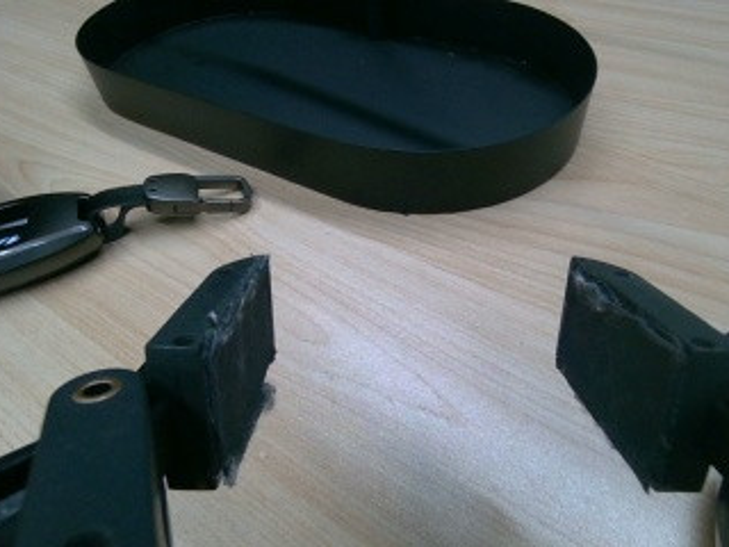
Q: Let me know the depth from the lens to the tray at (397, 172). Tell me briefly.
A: The depth is 18.8 cm.
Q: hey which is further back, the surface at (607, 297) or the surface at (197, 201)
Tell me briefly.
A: The surface at (197, 201), by depth.
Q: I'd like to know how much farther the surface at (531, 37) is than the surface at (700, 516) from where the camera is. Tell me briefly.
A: 14.4 cm farther.
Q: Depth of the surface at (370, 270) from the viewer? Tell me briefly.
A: The surface at (370, 270) sits about 18.4 cm away.
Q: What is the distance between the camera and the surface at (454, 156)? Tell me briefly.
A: It's roughly 18.0 cm from the lens.
